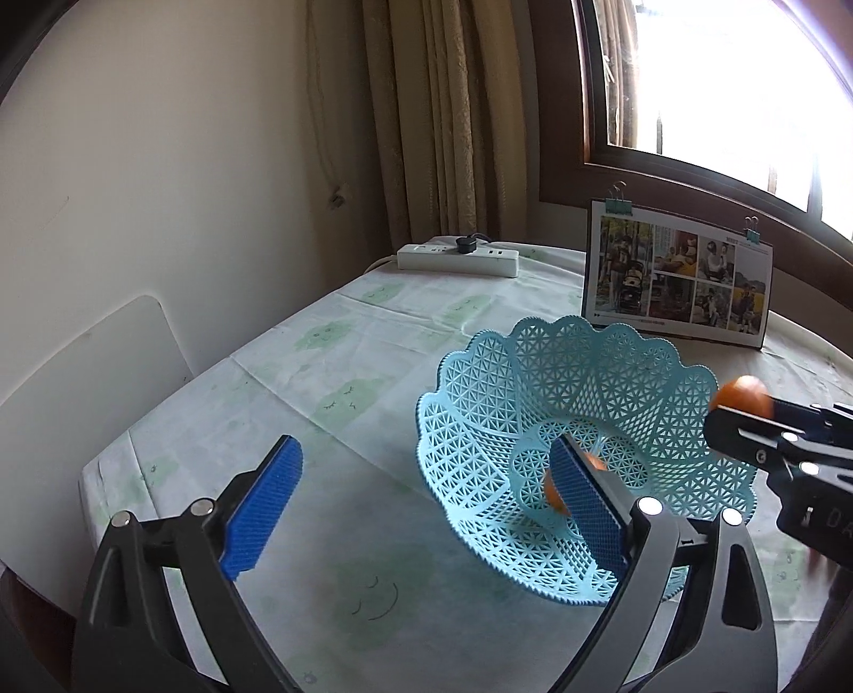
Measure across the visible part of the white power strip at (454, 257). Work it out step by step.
Real size ≈ 18.8 cm
Endpoints: (396, 253), (518, 262)
Size in pixels = √((518 - 396)² + (262 - 253)²) = 122 px
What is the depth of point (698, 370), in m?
0.180
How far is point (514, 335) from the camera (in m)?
0.245
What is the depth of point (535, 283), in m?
0.437
